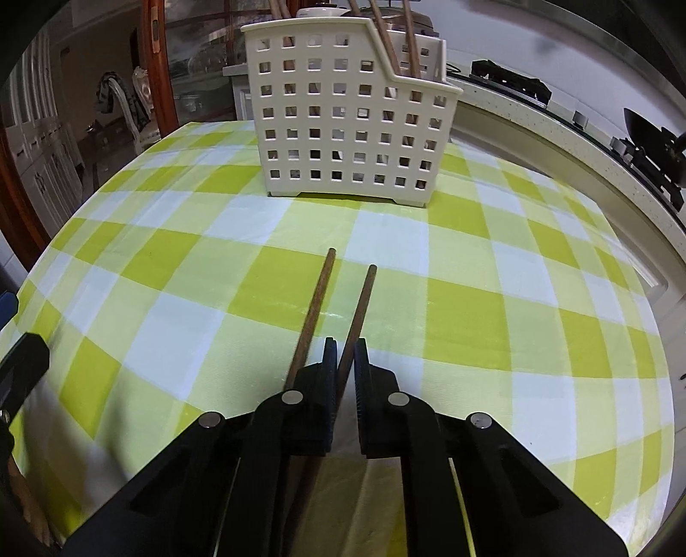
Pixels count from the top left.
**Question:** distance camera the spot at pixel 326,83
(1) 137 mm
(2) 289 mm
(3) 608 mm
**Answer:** (1) 137 mm

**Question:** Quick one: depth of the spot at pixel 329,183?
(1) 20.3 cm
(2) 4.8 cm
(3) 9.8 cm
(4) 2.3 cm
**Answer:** (1) 20.3 cm

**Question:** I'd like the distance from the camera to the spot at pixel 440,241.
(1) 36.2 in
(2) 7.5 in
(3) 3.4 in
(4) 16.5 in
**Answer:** (2) 7.5 in

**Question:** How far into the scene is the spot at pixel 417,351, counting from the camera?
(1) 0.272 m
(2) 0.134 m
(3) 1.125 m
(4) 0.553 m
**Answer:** (2) 0.134 m

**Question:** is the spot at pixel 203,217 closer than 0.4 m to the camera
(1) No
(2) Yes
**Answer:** (2) Yes

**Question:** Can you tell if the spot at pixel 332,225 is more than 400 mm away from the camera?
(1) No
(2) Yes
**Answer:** (1) No

